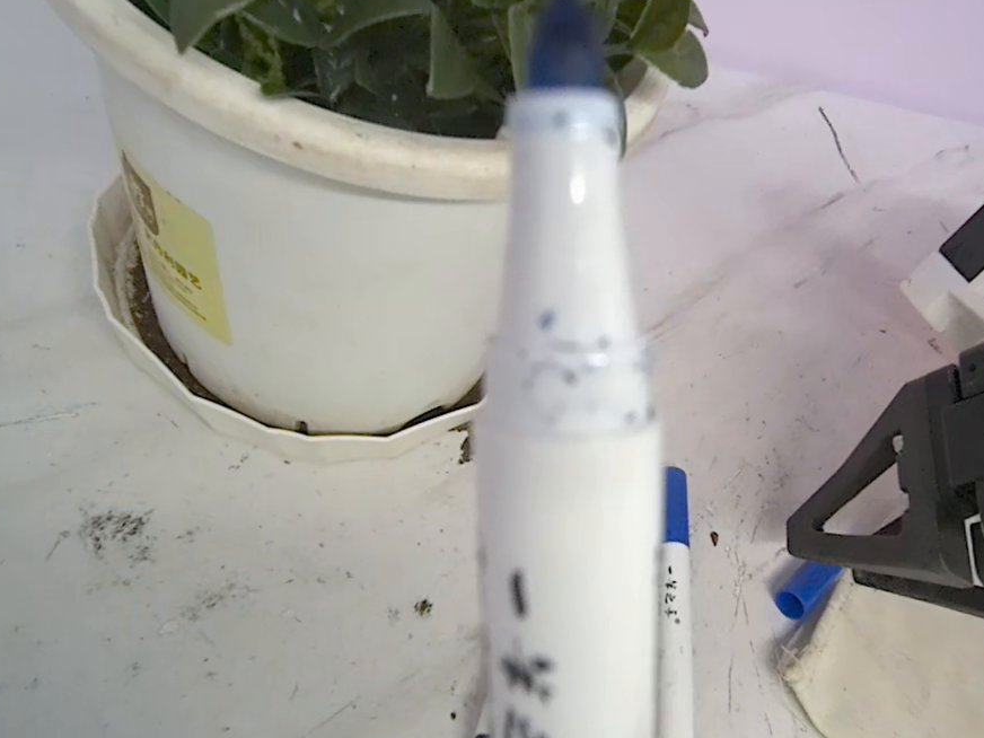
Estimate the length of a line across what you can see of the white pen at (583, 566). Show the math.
Real span ≈ 1.2 cm
Endpoints: (482, 571), (657, 564)
Span in pixels = √((657 − 482)² + (571 − 564)²) = 175 px
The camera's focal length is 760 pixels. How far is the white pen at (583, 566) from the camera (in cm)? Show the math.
Depth = focal length × real span ÷ span in pixels = 760 × 1.2 ÷ 175 = 5.2 cm
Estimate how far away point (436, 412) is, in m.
0.29
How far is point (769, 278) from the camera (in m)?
0.43
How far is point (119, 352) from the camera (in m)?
0.27
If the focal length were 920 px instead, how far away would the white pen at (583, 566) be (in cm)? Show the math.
Depth = focal length × real span ÷ span in pixels = 920 × 1.2 ÷ 175 = 6.3 cm
